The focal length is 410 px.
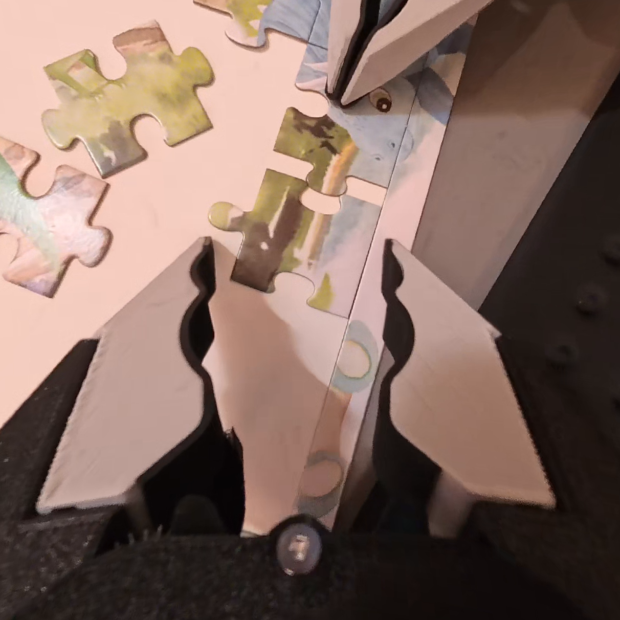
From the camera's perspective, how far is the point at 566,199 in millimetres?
154

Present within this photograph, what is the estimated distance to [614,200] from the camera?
0.147 metres

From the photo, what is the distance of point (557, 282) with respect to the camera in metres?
0.146

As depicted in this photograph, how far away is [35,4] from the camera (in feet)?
0.478

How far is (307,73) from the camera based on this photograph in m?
0.155

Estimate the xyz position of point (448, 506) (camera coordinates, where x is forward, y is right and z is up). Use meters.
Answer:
(0.068, 0.022, -0.031)

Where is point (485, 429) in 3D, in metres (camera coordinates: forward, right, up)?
(0.073, 0.030, -0.020)

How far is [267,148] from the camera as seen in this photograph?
0.154 metres

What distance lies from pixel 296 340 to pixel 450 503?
9.3 centimetres

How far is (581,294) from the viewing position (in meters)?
0.145

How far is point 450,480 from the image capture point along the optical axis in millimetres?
66

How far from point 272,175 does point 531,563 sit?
13.6cm

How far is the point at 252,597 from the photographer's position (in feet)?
0.163

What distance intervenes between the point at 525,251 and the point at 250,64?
0.420 feet

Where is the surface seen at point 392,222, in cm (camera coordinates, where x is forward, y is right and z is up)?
(15.8, 3.2, 3.5)
